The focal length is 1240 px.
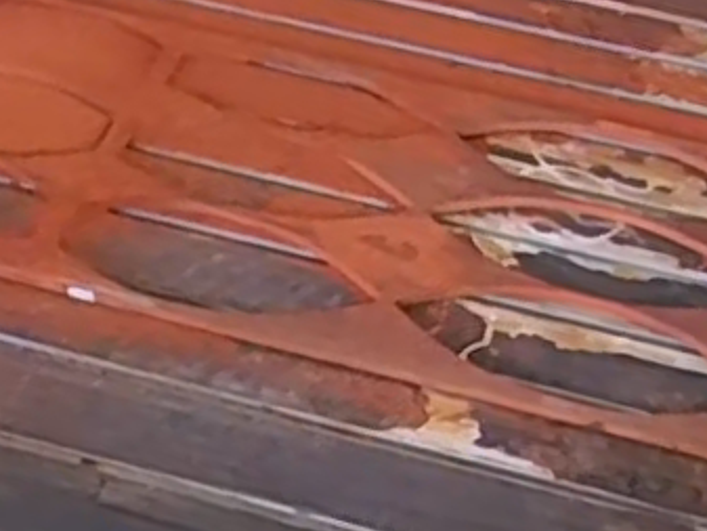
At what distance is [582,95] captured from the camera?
1.490 m

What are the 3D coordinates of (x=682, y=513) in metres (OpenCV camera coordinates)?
(0.276, 0.208, 1.036)

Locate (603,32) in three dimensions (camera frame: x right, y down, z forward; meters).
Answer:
(0.328, -0.305, 1.624)

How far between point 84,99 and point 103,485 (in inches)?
19.27

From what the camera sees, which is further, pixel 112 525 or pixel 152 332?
pixel 152 332

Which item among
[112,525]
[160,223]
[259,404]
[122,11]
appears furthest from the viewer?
[122,11]

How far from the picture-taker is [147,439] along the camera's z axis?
41.29 inches

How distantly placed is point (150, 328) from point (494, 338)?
31.8 centimetres

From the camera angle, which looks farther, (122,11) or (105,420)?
(122,11)

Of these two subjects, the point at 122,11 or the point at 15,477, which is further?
the point at 122,11

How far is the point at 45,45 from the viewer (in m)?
1.397

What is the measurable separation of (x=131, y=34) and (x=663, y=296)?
685 mm

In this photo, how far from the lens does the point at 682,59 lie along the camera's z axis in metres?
1.555

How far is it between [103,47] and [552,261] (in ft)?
1.853

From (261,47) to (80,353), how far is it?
524 millimetres

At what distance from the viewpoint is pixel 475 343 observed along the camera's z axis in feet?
3.791

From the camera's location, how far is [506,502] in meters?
1.024

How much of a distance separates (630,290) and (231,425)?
1.418 feet

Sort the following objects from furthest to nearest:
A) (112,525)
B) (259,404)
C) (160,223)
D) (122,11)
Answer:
1. (122,11)
2. (160,223)
3. (259,404)
4. (112,525)

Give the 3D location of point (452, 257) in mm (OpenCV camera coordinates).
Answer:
(98, -8, 1223)

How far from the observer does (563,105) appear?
1468 mm

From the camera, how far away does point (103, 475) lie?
3.325 feet

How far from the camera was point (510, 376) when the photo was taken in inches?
43.73
